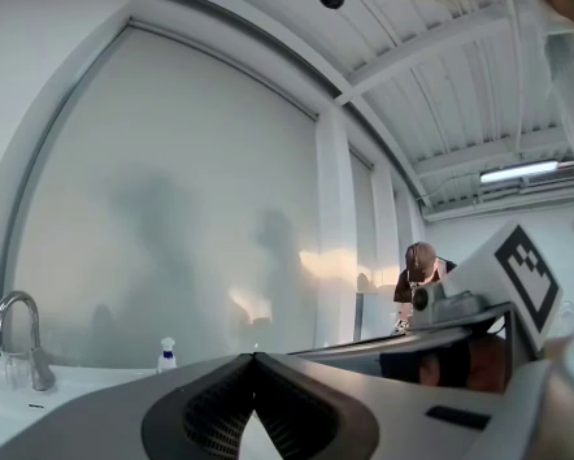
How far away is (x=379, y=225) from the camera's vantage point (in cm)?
219.5

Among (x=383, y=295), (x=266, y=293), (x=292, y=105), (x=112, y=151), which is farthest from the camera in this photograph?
(x=383, y=295)

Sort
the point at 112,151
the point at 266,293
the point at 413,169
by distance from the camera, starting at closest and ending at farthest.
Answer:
the point at 112,151
the point at 266,293
the point at 413,169

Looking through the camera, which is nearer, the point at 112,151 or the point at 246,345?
the point at 112,151

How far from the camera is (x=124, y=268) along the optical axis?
0.541m

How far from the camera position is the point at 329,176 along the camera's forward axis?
1495 mm

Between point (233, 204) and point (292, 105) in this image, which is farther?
point (292, 105)

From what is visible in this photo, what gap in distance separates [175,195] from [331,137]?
1.326m

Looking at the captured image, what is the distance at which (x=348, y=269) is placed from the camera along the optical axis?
129.4 cm

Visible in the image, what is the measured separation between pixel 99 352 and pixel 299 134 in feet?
5.763

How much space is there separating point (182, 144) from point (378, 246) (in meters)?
2.069

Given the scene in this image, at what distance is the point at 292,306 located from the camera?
1.071 meters

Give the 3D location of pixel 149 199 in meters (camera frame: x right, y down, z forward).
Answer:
(-0.533, -0.139, 0.665)

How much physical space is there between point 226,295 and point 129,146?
781 millimetres

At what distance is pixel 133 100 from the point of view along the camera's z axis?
682 mm

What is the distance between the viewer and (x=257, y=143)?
115.9 cm

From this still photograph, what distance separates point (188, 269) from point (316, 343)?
952mm

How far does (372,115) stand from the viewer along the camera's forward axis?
1.836 m

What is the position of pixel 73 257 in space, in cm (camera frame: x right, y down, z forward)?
(-71.5, 6.4, 42.5)

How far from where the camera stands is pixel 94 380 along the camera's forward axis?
0.268 meters

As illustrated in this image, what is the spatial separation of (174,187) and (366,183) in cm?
210.5

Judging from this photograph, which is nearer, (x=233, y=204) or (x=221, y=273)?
(x=221, y=273)

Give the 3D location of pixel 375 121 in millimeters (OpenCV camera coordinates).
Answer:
(930, -1126, 1911)
